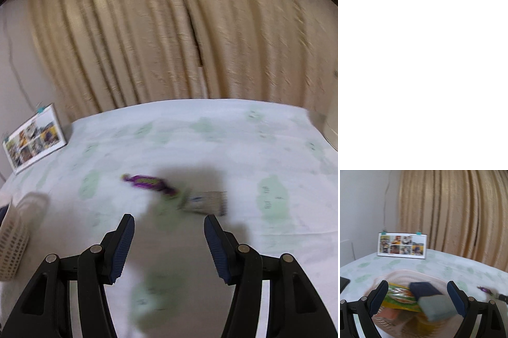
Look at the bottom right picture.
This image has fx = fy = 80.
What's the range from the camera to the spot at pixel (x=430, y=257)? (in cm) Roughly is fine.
51 cm.
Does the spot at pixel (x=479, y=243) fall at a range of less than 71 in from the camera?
Yes.
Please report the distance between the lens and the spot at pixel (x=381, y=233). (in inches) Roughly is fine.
17 in.
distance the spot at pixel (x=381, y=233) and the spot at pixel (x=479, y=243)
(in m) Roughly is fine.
0.95 m.
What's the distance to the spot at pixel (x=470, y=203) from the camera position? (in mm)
659 mm.
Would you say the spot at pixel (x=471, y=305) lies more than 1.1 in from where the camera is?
Yes.
